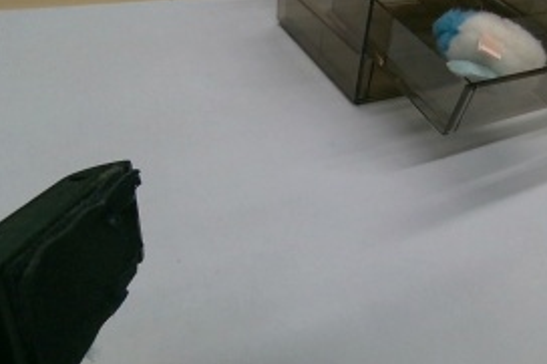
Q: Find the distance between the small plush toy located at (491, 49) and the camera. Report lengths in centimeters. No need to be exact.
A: That's 20cm.
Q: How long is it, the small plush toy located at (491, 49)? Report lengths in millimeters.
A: 50mm, roughly.
